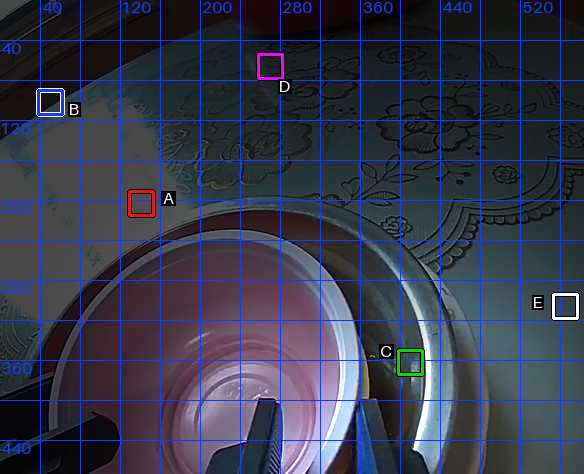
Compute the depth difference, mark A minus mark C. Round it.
about 10 inches
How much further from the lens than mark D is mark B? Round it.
about 29 inches
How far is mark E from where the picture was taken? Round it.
about 8 inches
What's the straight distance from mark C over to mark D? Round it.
about 19 inches
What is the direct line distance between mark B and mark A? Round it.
about 48 inches
